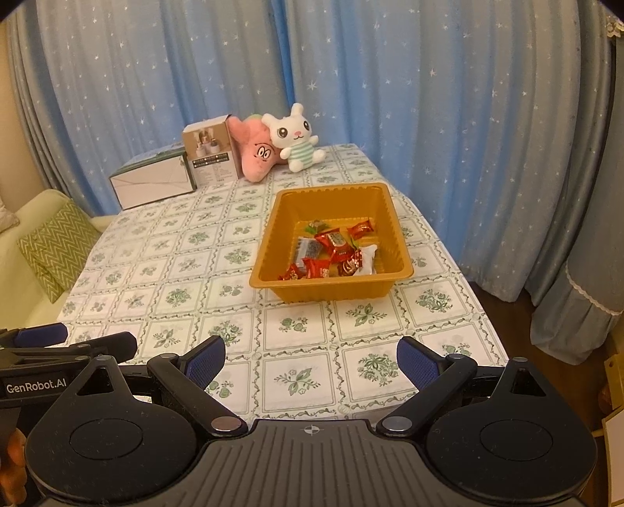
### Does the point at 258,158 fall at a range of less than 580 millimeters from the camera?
nope

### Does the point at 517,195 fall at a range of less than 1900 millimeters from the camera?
yep

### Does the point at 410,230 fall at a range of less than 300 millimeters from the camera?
nope

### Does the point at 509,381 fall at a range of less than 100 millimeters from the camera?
yep

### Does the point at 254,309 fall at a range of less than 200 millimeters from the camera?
nope

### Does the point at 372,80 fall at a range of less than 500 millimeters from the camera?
nope

